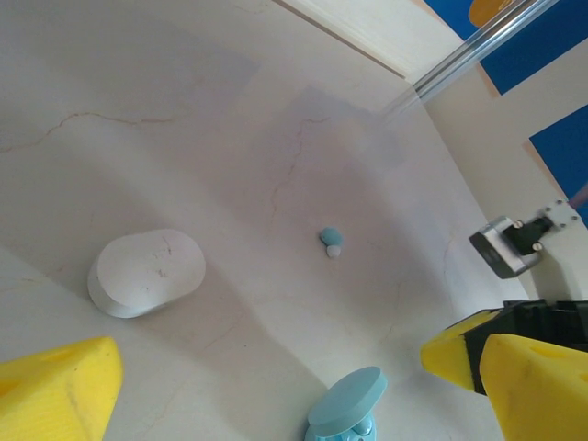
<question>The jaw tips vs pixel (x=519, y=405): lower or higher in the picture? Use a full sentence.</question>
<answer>The jaw tips are higher in the picture.</answer>
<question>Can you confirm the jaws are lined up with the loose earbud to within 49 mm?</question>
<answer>No</answer>
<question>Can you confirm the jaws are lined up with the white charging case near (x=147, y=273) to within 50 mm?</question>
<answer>No</answer>
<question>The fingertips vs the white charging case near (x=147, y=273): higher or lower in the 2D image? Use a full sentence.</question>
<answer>The fingertips are lower in the 2D image.</answer>
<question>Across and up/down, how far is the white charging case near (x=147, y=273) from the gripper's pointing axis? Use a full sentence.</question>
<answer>Move the gripper 76 mm to the left and 30 mm down.</answer>
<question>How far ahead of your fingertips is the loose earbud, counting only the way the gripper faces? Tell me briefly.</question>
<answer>215 mm from the fingertips.</answer>
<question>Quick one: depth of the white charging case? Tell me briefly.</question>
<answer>I'd say 180 mm.</answer>
